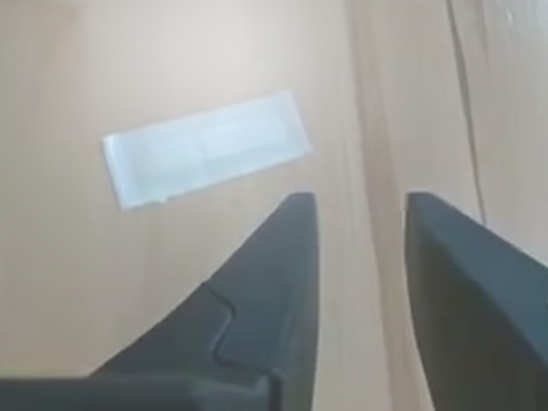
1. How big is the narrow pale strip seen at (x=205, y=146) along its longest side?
6.2 cm
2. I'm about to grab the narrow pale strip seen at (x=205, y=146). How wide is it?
2.2 cm
